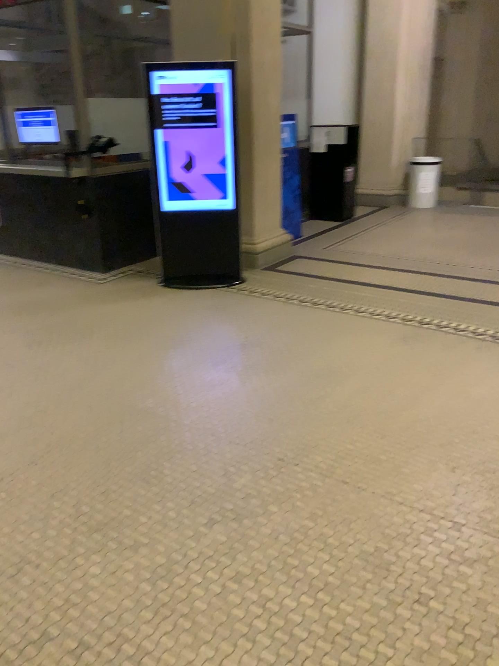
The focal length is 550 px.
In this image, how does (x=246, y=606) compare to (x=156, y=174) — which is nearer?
(x=246, y=606)

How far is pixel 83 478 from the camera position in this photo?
2367 mm

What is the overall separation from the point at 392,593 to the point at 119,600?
88cm

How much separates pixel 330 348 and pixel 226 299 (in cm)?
128

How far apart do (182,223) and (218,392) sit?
7.10 feet

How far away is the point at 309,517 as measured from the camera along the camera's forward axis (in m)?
2.11

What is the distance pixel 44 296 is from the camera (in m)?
4.75

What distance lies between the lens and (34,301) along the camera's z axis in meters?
4.62

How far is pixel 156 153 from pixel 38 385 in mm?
2391

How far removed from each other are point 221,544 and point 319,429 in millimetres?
891

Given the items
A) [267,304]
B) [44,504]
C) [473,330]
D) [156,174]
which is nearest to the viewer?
[44,504]

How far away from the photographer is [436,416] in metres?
2.81

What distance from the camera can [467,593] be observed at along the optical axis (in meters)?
1.78

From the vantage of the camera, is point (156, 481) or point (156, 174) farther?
point (156, 174)

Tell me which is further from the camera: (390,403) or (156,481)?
(390,403)

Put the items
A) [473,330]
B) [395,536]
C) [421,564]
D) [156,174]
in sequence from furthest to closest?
[156,174] → [473,330] → [395,536] → [421,564]

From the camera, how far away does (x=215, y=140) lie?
4.66 meters

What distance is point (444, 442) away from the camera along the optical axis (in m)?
2.59

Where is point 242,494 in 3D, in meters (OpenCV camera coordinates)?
(-0.03, 0.69, 2.25)

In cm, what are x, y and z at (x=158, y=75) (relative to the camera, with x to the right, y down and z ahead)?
(-73, -203, 448)

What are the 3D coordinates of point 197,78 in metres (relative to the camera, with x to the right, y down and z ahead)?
(-0.41, -2.01, 4.49)

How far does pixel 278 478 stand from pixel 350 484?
305mm

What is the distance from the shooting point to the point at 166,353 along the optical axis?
3598 mm
